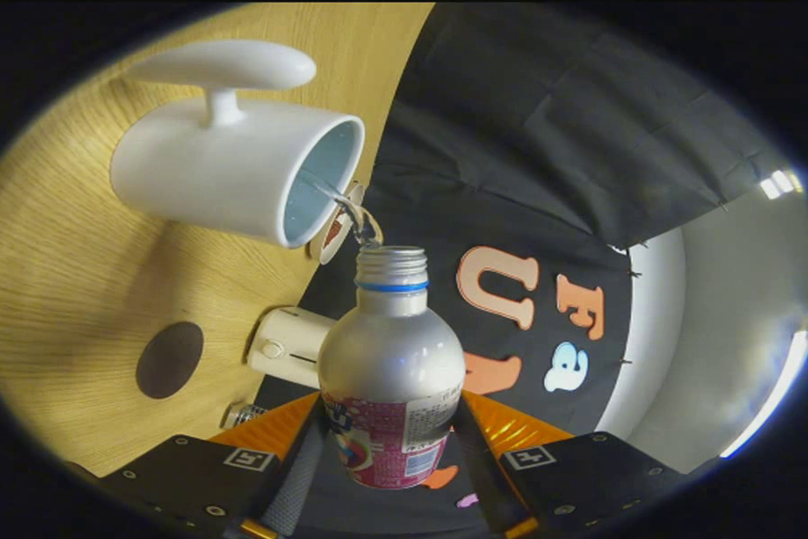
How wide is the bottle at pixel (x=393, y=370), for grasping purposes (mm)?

58 mm

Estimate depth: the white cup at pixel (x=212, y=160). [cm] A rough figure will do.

7 cm

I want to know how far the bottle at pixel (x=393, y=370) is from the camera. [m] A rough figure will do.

0.10 m

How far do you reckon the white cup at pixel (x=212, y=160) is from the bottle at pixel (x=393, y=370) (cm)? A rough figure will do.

10 cm

